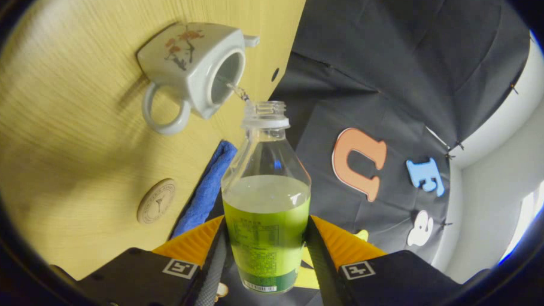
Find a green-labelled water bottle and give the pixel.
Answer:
(266,201)

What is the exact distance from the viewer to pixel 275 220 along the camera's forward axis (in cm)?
10.8

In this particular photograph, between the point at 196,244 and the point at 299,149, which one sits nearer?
the point at 196,244

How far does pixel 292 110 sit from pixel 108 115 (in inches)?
28.43

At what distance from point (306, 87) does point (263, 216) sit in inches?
33.98

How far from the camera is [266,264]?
0.390ft

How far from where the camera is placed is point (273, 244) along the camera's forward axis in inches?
4.45

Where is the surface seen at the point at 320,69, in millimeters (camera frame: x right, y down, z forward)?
(260, -495, 895)

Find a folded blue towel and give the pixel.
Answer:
(203, 189)

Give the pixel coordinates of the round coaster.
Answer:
[157, 201]

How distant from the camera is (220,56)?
0.313 ft

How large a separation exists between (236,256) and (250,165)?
0.297 ft

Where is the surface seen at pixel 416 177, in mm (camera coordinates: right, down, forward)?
(820, 187, 855)

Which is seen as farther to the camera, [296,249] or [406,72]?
[406,72]

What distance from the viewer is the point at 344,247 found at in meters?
0.095

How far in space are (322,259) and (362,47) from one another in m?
0.990

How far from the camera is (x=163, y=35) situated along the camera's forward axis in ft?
0.298

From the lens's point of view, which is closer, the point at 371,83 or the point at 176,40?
the point at 176,40

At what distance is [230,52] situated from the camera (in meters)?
0.102

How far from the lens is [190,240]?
0.100 metres
